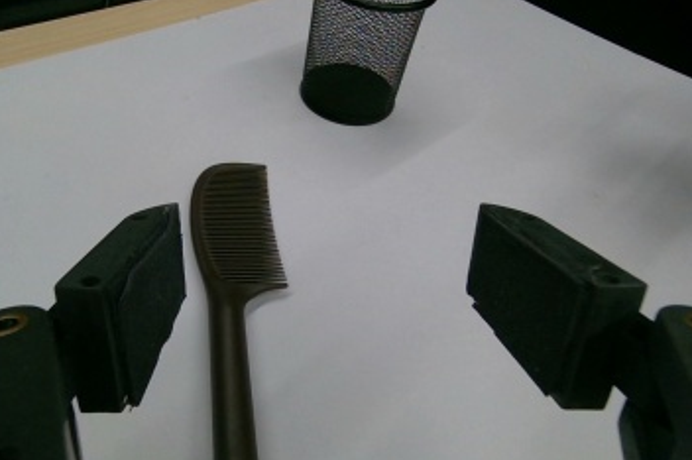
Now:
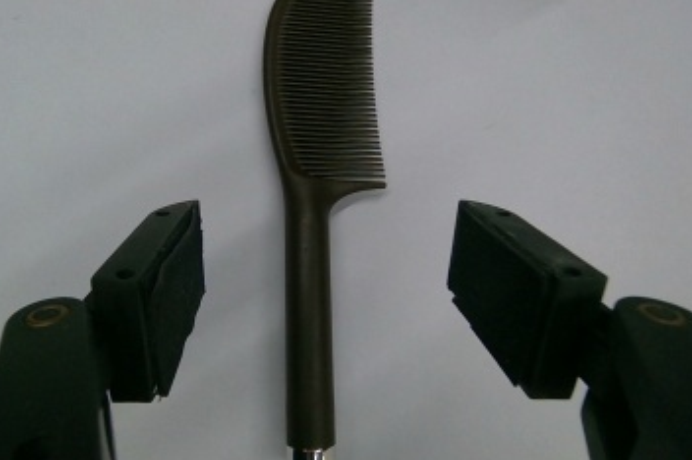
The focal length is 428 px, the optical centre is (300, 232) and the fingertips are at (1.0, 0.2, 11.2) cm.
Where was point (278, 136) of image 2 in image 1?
[201, 256]
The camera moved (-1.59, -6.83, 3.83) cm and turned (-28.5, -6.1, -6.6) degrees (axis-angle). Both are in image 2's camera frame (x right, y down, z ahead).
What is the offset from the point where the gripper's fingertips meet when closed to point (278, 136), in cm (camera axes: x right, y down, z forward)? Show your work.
In image 1: (201, 256)
Lens distortion: small
Without the rotation = (201, 256) rotated by (28.5, 6.1, 6.6) degrees = (252, 21)
Shift in y = 21 − 136 = -115 px
Pixels from centre = 21 − 232 = -211 px
Depth = (focal length × move down − pixels from centre × move ahead) / shift = (428 × (-6.83) − (-211) × 3.83) / (-115) = (-2923.24 − (-808.13)) / (-115) = -2115.11 / (-115) = 18.4 cm
Right of the camera = (x − centre x) × depth / focal length = (278 − 300) × 18.4 / 428 = -0.9 cm
Down from the camera = (y − centre y) × depth / focal length = (136 − 232) × 18.4 / 428 = -4.1 cm
Offset = (right, down, depth) − fingertips = (-0.9, -4.1, 18.4) − (1.0, 0.2, 11.2) = (-1.9, -4.3, 7.2) cm
Would closing now pinch that exact spot? no
